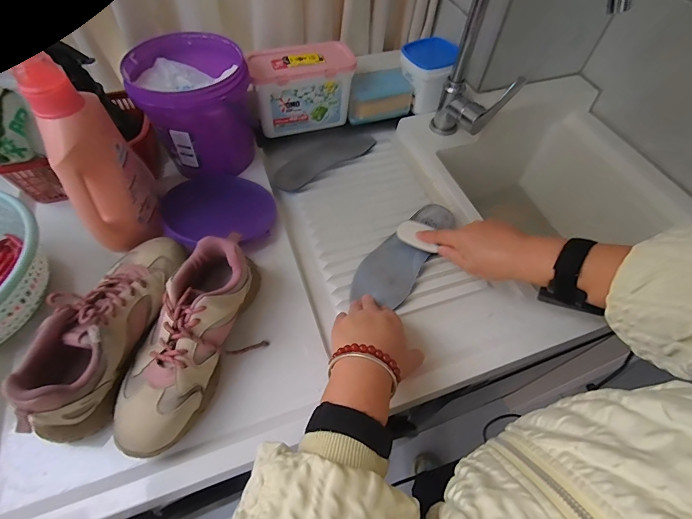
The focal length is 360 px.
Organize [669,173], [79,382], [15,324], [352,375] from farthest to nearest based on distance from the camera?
1. [669,173]
2. [15,324]
3. [79,382]
4. [352,375]

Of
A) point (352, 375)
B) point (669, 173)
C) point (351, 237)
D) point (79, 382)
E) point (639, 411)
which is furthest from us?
point (669, 173)

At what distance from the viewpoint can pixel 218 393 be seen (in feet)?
1.297

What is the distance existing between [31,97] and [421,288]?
0.483m

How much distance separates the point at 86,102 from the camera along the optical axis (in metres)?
0.397

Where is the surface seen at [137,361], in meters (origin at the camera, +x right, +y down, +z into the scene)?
(-0.221, 0.108, 0.377)

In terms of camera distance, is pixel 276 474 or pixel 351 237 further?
pixel 351 237

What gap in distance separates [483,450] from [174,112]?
20.22 inches

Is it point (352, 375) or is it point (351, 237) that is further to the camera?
point (351, 237)

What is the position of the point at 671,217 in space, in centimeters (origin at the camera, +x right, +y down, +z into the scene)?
(54.3, -7.0, 59.3)

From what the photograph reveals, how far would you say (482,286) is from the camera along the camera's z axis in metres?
0.496

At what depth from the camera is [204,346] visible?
37.7 cm

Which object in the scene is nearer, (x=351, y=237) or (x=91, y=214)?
(x=91, y=214)

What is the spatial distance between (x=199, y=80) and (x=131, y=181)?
216mm

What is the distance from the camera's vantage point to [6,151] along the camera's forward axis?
0.484 m

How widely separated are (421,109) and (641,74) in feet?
1.251

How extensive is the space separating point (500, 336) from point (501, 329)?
0.038ft

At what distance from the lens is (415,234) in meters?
0.513

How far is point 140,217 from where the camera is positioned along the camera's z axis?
475 millimetres

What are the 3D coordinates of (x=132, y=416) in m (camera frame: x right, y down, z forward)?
(-0.209, 0.153, 0.347)

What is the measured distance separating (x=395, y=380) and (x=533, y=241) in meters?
0.223

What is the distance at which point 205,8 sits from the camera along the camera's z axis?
0.576 meters

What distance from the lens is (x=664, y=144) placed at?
626mm
